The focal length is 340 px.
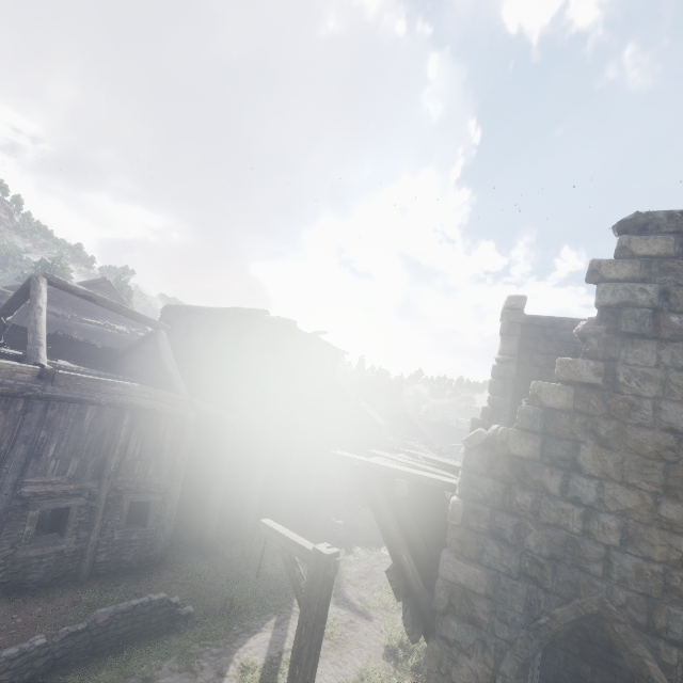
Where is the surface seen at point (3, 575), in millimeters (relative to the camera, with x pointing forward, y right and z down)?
(8984, -8886, 6163)

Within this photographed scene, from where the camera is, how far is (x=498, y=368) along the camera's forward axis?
9.05 meters

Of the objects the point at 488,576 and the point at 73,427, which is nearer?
the point at 488,576

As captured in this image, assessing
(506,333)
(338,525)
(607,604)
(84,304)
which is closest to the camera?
(607,604)

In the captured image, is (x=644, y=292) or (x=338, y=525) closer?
(x=644, y=292)

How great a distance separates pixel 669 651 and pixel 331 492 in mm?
22627

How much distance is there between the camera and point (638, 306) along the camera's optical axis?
500 cm

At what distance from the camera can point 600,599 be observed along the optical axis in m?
4.42

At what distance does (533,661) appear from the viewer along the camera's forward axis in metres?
4.72

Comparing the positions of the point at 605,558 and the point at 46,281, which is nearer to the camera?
the point at 605,558

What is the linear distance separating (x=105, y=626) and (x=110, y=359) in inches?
496

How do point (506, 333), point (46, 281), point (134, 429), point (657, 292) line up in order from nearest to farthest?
1. point (657, 292)
2. point (506, 333)
3. point (134, 429)
4. point (46, 281)

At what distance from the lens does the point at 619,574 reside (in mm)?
4434

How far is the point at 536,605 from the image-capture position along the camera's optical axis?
4727 millimetres

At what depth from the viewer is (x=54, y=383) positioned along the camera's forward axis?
31.9 feet

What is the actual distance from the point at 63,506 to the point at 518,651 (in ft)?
38.5

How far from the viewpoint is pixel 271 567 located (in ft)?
47.4

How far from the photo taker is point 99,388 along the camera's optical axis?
10609 millimetres

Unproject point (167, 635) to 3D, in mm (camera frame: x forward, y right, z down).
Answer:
(9125, -4662, 7856)

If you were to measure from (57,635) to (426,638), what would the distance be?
798cm

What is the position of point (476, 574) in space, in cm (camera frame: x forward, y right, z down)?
(509, 201, 348)

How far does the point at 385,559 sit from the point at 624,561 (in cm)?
1612

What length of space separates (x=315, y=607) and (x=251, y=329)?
43.7ft
